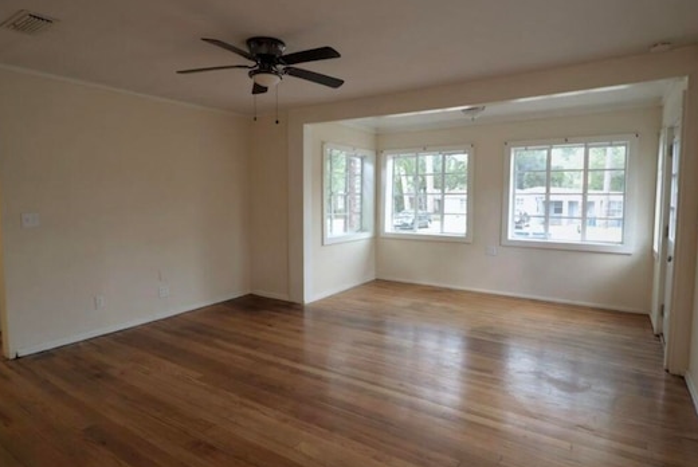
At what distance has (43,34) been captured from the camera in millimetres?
2663

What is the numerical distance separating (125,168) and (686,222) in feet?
16.5

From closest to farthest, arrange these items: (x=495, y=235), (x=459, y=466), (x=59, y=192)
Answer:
(x=459, y=466), (x=59, y=192), (x=495, y=235)

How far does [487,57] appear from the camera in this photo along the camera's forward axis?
335 cm

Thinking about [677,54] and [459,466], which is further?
[677,54]

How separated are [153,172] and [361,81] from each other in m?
2.49

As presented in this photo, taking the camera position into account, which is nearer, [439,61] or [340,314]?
[439,61]

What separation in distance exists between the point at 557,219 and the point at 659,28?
305 cm

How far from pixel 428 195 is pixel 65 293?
4953 millimetres

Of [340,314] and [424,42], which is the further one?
[340,314]

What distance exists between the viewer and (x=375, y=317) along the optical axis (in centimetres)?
489

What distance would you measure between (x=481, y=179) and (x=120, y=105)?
4664mm

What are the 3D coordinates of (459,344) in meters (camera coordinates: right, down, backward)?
(1.04, 1.06, -4.03)

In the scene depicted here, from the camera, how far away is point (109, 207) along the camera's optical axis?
4101 millimetres

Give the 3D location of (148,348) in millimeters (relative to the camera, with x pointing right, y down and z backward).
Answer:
(-1899, 1084, -3786)

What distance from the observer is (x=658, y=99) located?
4816mm

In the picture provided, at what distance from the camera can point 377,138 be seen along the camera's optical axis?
22.1 ft

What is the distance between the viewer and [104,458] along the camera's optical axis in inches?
86.6

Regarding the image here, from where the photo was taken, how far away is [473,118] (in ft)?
18.6

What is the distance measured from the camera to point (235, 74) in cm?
365

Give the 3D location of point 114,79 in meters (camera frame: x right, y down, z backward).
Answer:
(-2.23, -1.46, -3.78)

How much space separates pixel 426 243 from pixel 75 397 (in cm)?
496

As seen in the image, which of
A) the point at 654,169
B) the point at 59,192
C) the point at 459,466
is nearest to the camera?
the point at 459,466
